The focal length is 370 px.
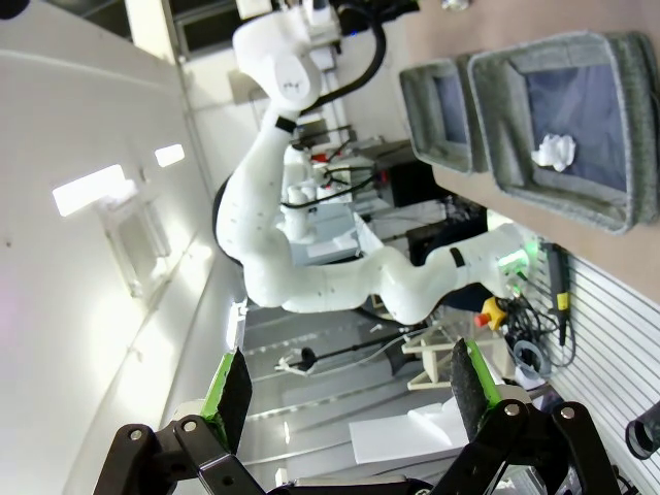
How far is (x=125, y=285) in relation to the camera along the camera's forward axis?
255.6 centimetres

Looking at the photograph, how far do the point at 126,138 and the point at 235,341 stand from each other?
8.898 feet

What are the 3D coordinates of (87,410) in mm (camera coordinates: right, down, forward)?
(-1322, 837, 1667)

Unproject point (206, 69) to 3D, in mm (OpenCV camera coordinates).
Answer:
(-1854, -2923, 5130)

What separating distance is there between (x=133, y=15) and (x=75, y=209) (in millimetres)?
3705

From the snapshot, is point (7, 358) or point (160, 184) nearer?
point (7, 358)

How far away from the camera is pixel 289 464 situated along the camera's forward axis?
10.364ft

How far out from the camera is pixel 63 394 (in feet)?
5.051

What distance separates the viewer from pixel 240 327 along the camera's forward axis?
15.991 feet

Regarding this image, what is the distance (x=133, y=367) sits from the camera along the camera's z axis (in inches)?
90.15

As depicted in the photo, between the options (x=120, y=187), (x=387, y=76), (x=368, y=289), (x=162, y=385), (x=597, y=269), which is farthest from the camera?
(x=387, y=76)

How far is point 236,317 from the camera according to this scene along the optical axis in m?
4.925

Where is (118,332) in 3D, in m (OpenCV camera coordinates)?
(-1.412, 0.497, 2.256)

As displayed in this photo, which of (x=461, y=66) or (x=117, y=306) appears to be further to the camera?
(x=117, y=306)

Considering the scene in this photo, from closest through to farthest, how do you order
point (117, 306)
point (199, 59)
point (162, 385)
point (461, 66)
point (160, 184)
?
point (461, 66) < point (117, 306) < point (162, 385) < point (160, 184) < point (199, 59)

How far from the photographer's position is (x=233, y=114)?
5.388m

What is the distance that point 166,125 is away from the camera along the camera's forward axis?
4313mm

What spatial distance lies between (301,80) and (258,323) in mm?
4800

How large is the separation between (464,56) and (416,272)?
0.496m

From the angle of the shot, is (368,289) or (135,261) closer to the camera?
(368,289)

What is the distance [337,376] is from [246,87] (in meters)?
4.313

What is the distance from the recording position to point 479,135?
607 millimetres

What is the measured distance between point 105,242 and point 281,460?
2.458 metres
